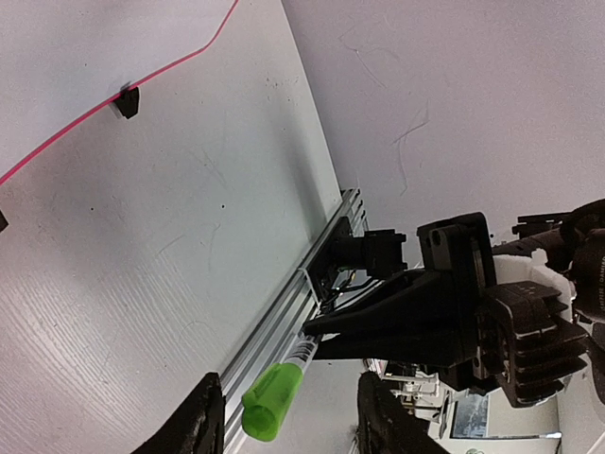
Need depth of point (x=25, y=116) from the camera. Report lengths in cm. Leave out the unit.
18.2
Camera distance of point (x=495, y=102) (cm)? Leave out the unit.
51.7
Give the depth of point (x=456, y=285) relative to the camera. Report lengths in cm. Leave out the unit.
14.5
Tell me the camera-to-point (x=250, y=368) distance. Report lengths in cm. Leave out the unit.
38.4
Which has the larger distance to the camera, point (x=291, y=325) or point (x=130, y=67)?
point (x=291, y=325)
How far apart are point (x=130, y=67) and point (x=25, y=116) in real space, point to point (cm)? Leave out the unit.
12.3
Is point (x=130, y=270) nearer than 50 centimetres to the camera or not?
Yes.
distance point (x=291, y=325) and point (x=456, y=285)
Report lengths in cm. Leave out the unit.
36.8
